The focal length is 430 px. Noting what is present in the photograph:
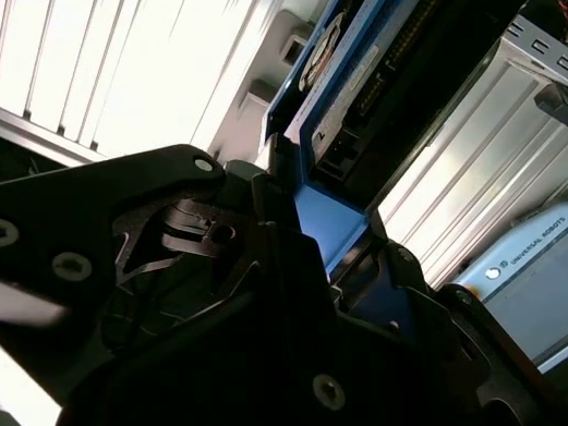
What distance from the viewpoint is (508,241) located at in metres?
0.519

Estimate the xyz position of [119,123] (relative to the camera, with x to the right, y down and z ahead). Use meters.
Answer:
(-0.188, -0.102, 0.488)

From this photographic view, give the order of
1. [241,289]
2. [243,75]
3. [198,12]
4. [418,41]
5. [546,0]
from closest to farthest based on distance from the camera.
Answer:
[241,289] → [418,41] → [546,0] → [198,12] → [243,75]

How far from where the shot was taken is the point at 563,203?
19.55 inches

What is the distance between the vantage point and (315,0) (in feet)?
1.371

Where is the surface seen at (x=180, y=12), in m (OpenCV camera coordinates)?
(-0.104, -0.201, 0.427)

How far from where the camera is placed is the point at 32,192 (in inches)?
3.02

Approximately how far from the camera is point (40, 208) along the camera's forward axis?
75 millimetres

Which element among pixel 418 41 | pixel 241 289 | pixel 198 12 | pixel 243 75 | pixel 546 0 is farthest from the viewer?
pixel 243 75

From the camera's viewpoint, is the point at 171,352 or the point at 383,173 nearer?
the point at 171,352

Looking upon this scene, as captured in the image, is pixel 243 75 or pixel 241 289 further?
pixel 243 75

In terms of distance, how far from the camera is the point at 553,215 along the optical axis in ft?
1.638

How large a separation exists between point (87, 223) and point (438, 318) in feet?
0.257

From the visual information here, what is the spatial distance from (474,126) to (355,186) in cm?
40.7

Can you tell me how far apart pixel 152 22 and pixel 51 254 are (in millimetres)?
425

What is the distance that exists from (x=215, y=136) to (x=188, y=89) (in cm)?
5.9

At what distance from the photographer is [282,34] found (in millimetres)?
431

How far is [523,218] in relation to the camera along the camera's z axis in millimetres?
528

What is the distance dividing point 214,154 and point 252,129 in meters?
0.055

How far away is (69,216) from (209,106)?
1.376 feet

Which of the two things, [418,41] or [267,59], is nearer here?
[418,41]

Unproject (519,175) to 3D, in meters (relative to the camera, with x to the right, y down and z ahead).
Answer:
(0.280, -0.044, 0.512)

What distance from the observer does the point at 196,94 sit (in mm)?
469
